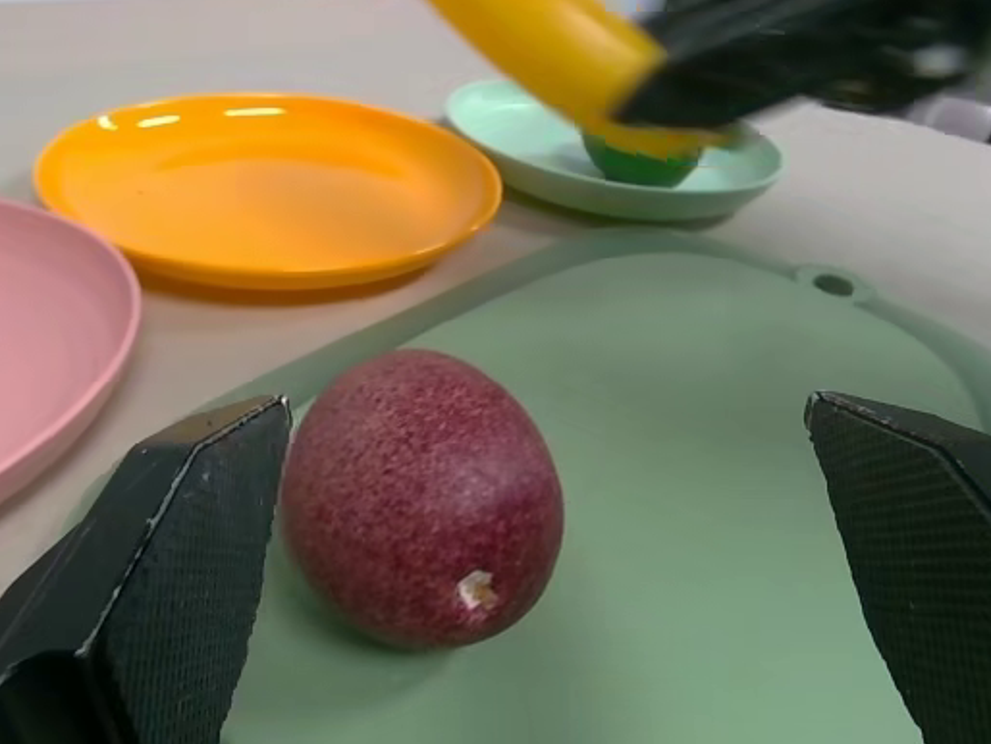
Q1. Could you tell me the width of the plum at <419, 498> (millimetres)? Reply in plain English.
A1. In reality, the plum at <419, 498> is 61 mm wide.

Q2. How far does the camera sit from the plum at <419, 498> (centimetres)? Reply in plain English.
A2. Along the camera's viewing axis, the plum at <419, 498> is 14.0 cm out.

